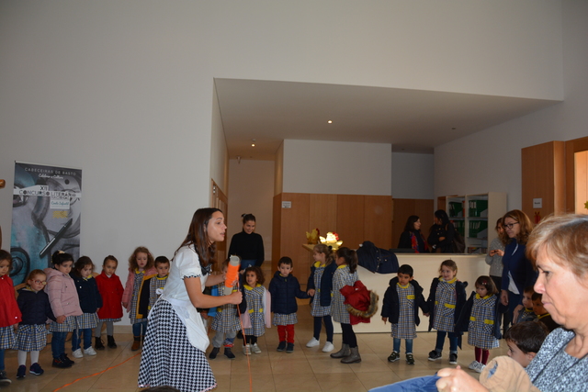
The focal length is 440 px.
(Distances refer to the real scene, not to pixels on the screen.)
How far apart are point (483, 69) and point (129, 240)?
222 inches

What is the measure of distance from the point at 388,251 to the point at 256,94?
307 cm

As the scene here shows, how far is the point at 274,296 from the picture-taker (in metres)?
5.13

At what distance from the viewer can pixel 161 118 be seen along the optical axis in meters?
5.79

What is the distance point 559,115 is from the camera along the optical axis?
6.89 m

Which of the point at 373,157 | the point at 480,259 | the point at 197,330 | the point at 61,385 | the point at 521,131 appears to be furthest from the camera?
the point at 373,157

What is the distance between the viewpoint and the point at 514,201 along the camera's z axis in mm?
8133

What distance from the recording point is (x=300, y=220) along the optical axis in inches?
425

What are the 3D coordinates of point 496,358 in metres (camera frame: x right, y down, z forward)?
(0.49, 0.40, 1.06)

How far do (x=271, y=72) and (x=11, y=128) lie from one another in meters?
3.38

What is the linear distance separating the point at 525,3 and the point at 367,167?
5.16 metres

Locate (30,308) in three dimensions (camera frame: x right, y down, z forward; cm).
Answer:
(-243, 104, 403)

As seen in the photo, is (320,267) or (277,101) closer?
(320,267)

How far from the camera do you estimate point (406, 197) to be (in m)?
12.4

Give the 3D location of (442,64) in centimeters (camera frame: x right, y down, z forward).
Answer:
(217, -193, 640)

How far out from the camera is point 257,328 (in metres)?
5.00

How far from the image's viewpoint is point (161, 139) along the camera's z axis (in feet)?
19.0

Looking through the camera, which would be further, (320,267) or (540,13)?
(540,13)

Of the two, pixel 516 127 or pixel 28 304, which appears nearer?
pixel 28 304

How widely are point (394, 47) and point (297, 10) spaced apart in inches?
58.4

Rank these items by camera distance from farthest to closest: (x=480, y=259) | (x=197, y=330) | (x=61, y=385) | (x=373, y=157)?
(x=373, y=157), (x=480, y=259), (x=61, y=385), (x=197, y=330)

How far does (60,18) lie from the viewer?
5.61 m

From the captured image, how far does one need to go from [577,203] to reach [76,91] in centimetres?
720
